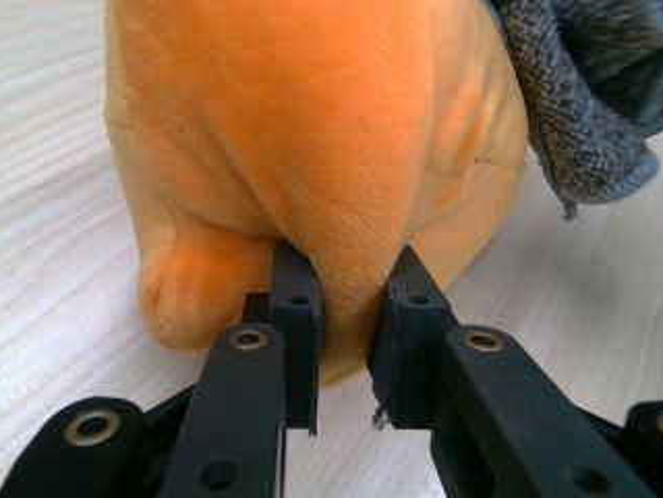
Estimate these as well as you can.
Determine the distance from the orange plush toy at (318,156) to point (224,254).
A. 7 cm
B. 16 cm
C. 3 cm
C. 3 cm
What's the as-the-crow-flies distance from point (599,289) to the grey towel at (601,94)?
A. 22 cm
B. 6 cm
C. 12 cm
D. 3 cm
C. 12 cm
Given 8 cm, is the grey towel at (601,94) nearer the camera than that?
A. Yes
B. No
B. No
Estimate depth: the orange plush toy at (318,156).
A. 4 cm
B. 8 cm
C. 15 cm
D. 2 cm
B. 8 cm
